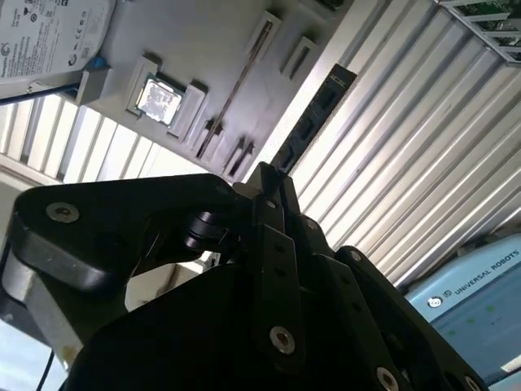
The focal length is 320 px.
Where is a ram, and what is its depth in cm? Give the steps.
Position in the image: (317, 116)
Opposite edges: (278, 169), (346, 69)
Size in the image = sqrt((346 - 278)**2 + (169 - 69)**2) = 121 px
Physical size ~ 5.1 cm
Distance = focal length * physical size / size in the image = 320 * 5.1 / 121 = 13.5 cm
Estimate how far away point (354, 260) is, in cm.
11.0
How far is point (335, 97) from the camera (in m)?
0.129
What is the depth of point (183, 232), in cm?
10.5
